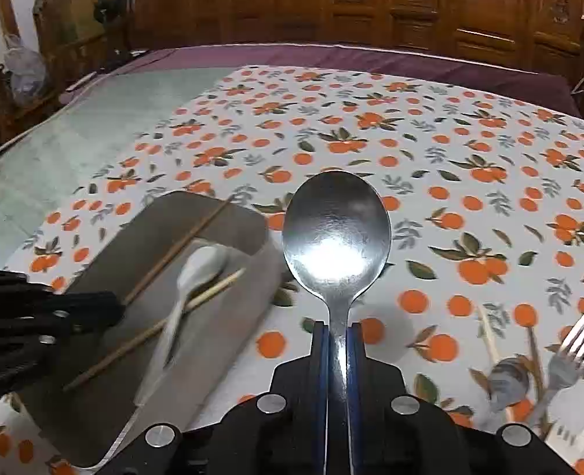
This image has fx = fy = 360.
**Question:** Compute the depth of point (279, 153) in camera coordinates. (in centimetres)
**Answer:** About 41.0 cm

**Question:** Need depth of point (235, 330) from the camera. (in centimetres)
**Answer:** About 22.6 cm

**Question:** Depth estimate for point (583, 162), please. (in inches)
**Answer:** About 13.4 in

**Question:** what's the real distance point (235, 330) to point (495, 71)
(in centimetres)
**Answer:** About 106.1 cm

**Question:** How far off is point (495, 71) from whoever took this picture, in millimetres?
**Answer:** About 862 mm

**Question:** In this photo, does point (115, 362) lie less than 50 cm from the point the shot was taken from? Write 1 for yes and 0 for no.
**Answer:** 1

